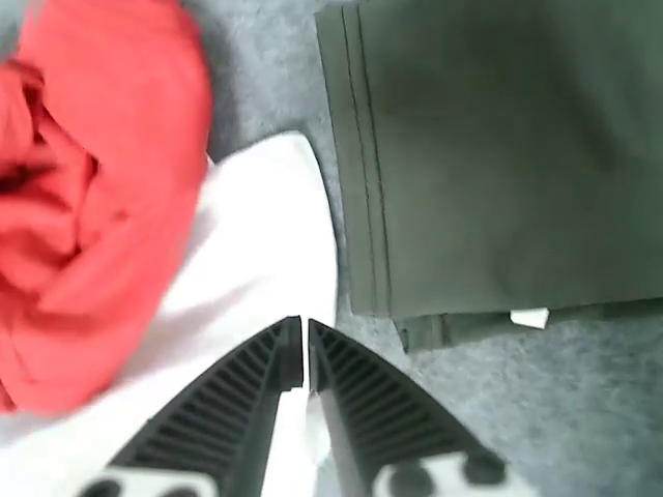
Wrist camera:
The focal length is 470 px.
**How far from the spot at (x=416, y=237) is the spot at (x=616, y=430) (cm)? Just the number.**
13.7

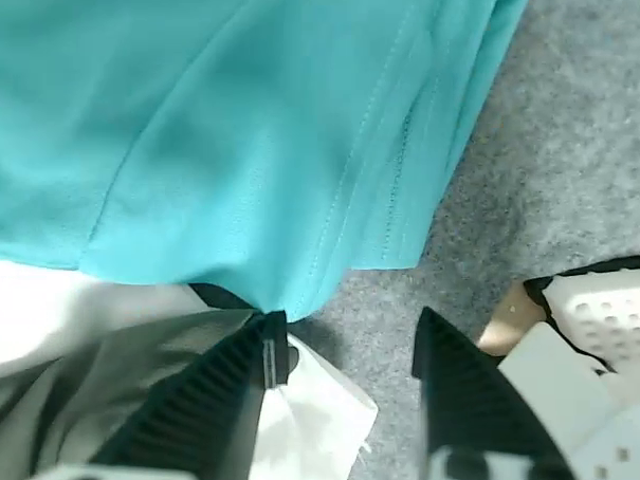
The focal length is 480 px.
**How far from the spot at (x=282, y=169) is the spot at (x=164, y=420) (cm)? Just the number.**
8.5

